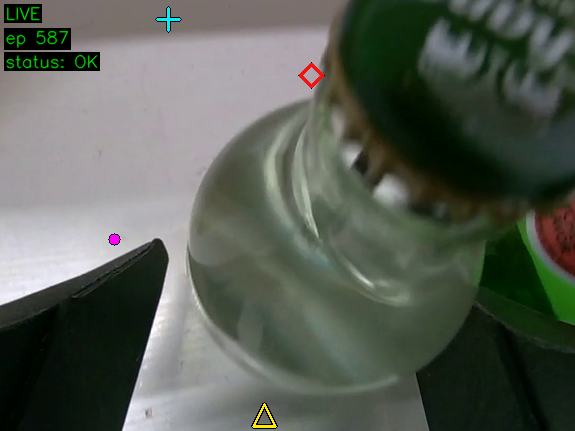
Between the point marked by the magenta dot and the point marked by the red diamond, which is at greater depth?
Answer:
The point marked by the red diamond.
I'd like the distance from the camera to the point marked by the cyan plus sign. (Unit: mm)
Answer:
About 233 millimetres.
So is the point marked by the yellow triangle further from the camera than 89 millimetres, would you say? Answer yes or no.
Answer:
Yes.
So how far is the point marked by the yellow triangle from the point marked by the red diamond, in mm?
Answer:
About 178 millimetres.
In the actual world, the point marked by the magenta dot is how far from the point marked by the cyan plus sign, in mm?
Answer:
About 133 millimetres.
